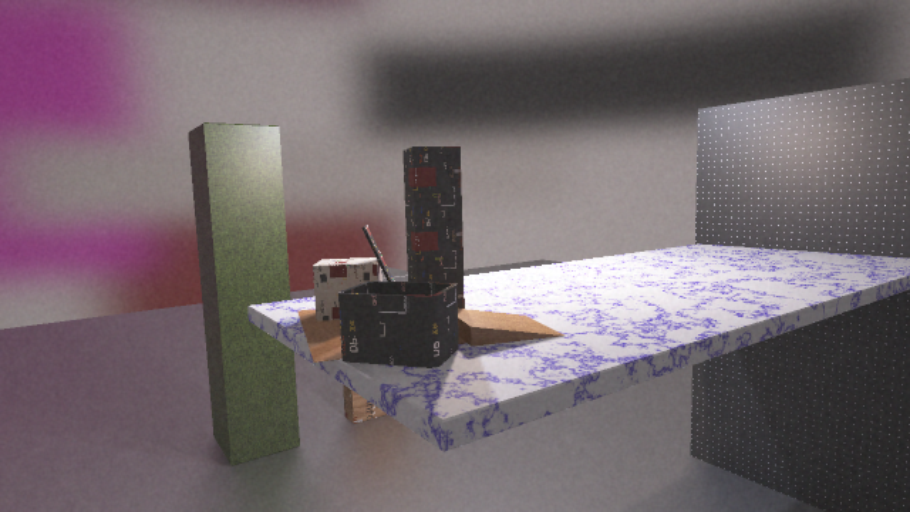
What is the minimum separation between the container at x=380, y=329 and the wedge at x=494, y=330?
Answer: 0.6 inches.
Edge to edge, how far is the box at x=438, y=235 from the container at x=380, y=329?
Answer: 4.1 inches.
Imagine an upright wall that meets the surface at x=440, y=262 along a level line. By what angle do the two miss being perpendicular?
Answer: 90°.
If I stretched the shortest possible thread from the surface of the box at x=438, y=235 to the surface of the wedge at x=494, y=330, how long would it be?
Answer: 0.7 inches.
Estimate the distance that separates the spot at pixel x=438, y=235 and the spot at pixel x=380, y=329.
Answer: 9.1 inches.
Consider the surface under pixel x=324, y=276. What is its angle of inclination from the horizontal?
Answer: 90°.
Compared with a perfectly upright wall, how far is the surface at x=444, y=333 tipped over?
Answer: 0°.
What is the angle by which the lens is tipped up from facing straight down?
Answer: 83°.
